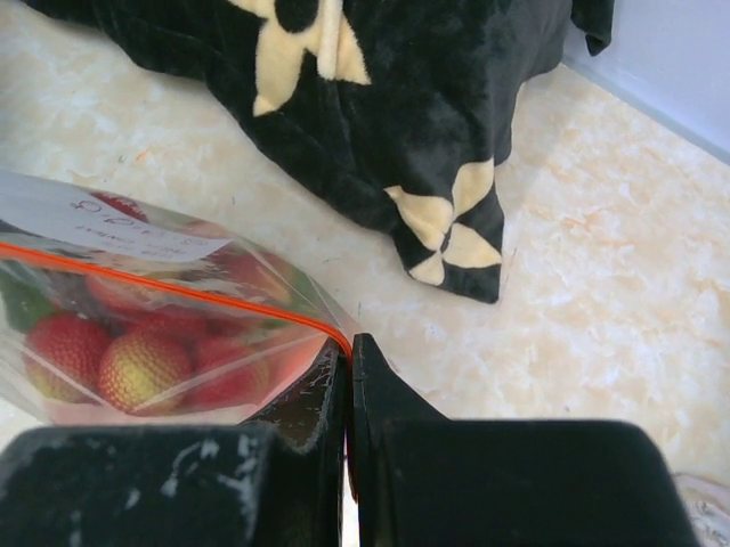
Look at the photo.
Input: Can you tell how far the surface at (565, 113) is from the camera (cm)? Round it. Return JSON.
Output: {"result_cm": 48}
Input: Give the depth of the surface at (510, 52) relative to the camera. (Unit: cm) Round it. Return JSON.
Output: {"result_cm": 32}
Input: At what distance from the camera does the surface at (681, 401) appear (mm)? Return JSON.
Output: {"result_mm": 414}
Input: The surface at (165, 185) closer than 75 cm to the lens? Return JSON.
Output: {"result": true}
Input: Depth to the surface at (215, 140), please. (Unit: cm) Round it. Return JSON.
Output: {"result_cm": 41}
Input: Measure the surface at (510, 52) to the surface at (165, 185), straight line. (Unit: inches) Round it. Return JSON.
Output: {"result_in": 12}
